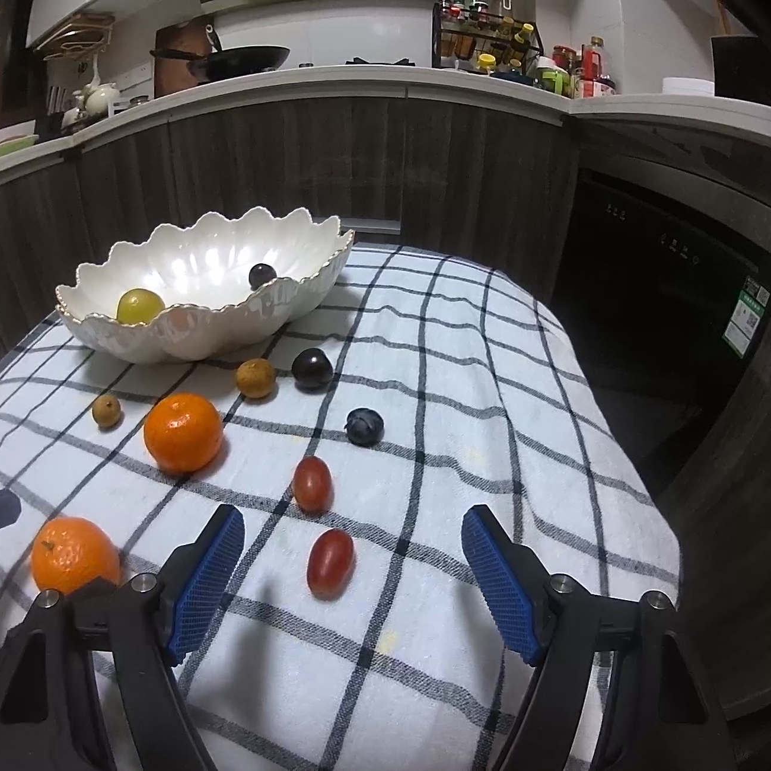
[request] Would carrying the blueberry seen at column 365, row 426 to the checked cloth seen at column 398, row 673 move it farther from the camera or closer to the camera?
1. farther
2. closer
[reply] 2
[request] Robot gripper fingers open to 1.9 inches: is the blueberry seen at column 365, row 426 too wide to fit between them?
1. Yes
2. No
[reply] 2
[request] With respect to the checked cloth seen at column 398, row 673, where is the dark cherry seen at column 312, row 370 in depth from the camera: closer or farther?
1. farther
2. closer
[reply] 1
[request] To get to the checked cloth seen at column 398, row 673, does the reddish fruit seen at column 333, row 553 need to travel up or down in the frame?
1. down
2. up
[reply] 1
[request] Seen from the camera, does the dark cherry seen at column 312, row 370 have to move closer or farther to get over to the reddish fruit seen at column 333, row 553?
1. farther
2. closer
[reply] 2
